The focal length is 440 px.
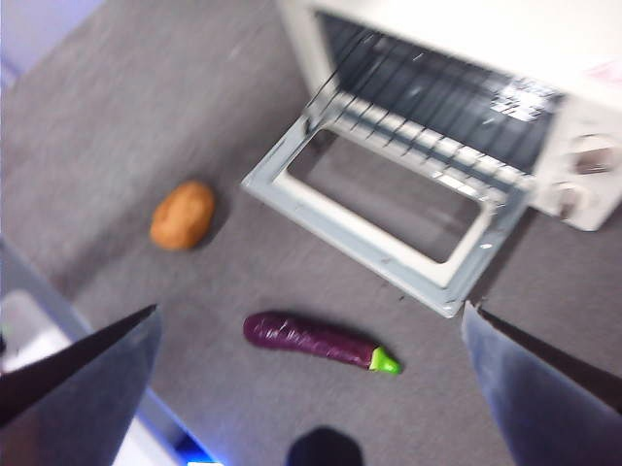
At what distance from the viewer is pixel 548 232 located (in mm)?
486

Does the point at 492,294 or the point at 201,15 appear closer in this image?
the point at 492,294

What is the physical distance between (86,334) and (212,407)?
19.3 cm

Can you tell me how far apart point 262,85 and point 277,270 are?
11.64 inches

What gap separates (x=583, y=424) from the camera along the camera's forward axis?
0.082m

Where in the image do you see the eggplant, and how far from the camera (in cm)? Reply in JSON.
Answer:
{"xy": [316, 340], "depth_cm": 44.7}

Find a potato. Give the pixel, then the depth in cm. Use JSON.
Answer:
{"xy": [183, 215], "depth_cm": 53.6}

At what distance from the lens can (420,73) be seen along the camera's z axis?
0.575 metres

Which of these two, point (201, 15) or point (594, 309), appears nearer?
point (594, 309)

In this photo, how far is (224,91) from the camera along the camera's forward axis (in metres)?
0.664

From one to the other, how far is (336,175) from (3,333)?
0.474 meters

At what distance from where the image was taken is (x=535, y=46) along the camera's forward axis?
1.116 feet

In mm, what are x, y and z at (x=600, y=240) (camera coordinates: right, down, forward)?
(301, 9, 471)

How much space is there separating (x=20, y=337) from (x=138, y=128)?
32.7 cm

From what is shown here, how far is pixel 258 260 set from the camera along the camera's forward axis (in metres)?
0.539

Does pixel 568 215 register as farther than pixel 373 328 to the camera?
No

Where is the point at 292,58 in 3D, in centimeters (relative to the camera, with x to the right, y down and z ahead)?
(-4.1, -26.4, 66.7)

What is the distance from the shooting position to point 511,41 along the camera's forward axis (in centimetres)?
34.7

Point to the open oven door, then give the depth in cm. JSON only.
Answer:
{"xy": [341, 227], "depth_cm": 48.8}

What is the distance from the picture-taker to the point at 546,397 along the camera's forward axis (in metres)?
0.092
